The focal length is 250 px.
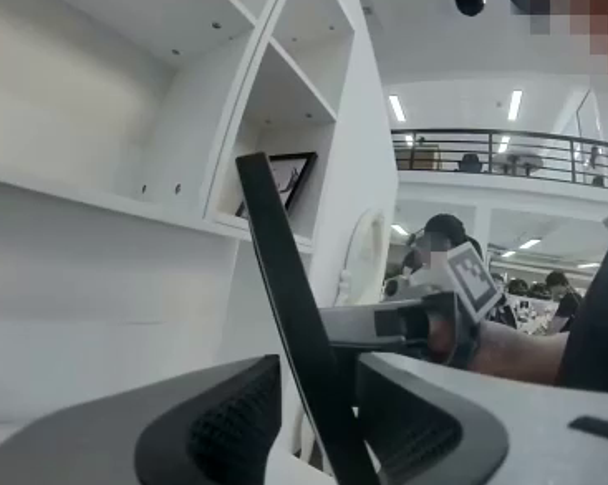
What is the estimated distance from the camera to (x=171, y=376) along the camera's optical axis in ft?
1.803

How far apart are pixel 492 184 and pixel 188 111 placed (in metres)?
4.296

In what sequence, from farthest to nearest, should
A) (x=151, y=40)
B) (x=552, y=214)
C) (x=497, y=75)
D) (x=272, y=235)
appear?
(x=497, y=75), (x=552, y=214), (x=151, y=40), (x=272, y=235)

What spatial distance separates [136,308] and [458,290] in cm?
57.4

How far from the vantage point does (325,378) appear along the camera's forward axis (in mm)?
94

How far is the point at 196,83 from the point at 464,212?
425.6 cm

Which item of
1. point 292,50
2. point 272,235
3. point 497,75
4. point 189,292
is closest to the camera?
point 272,235

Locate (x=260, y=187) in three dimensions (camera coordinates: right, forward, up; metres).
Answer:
(-0.021, 0.119, 0.026)

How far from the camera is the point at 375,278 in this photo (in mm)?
1864

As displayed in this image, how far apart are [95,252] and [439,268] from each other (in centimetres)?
54.4

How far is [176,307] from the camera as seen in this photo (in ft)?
1.828

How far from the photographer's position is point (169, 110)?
0.409m

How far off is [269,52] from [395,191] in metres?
2.051

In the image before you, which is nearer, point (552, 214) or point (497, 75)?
point (552, 214)

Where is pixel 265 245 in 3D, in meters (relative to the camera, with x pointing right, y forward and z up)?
(-0.017, 0.111, -0.001)

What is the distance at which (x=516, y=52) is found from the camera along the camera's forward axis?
265.7 cm

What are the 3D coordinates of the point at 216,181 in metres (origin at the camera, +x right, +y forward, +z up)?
(-0.119, 0.325, 0.082)

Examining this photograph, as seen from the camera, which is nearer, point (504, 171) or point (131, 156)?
point (131, 156)

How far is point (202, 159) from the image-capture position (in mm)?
315

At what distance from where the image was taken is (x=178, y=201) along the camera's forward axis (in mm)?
332

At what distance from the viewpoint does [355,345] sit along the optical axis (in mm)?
171

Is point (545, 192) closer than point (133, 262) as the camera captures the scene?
No

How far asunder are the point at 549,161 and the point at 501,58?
6.512ft
